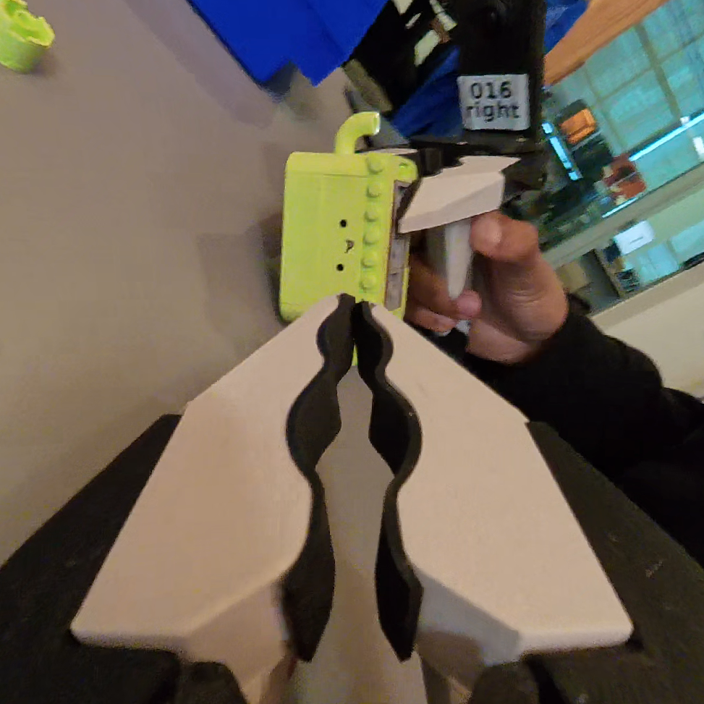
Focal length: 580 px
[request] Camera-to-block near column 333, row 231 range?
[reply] 20.9 cm.
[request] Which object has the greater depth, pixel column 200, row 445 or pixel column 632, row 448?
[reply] Pixel column 632, row 448.
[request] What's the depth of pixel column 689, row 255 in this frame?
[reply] 431.1 cm.
